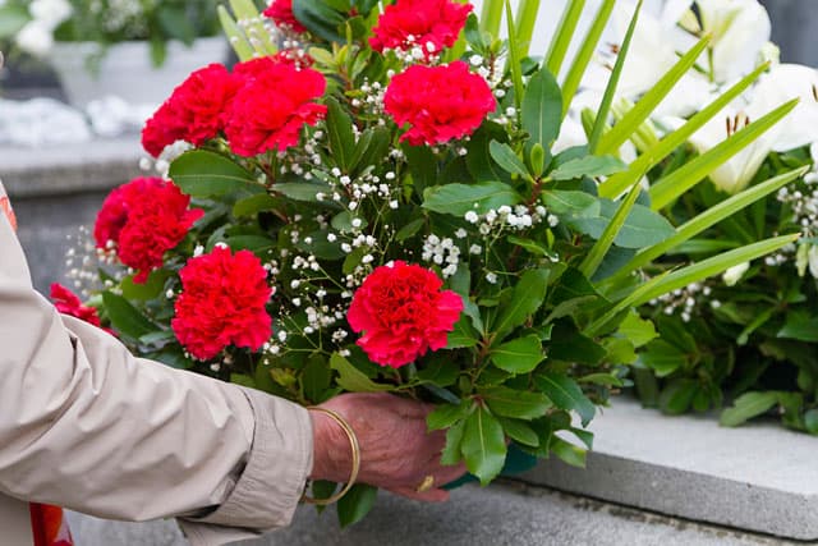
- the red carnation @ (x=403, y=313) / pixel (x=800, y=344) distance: 0.43 m
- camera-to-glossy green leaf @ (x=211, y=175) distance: 1.10 m
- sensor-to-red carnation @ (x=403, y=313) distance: 0.99 m
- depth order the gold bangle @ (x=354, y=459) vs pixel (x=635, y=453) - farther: Pixel (x=635, y=453)
